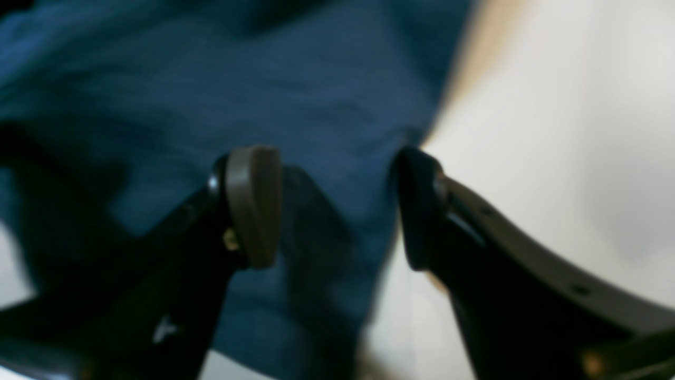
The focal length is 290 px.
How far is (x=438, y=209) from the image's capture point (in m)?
0.08

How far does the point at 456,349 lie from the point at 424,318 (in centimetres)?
1.8

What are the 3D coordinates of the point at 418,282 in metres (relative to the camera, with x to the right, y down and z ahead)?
(0.031, 0.035, 0.111)

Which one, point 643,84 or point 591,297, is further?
point 643,84

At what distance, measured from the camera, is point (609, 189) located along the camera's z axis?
0.340ft

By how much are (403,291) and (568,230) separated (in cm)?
6.5

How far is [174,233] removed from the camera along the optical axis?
0.07 m

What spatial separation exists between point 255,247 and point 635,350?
0.08m

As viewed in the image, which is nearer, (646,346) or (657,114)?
(646,346)

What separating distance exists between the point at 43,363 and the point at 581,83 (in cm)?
15.5

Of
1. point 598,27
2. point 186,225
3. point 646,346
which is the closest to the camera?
point 646,346

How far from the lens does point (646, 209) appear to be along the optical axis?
103mm

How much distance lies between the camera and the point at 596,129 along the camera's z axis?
0.10 m

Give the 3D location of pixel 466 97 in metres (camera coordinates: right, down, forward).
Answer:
(0.047, -0.034, 0.105)

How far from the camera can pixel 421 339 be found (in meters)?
0.11

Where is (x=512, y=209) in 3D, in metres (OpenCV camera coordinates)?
(0.064, 0.007, 0.106)

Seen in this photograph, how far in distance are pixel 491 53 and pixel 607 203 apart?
0.07 metres

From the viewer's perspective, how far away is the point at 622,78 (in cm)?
10.0

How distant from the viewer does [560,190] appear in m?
0.10

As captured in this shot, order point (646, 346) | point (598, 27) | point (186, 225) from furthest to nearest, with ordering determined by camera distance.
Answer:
1. point (598, 27)
2. point (186, 225)
3. point (646, 346)

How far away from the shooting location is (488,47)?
0.338ft

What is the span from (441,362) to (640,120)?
0.377 feet
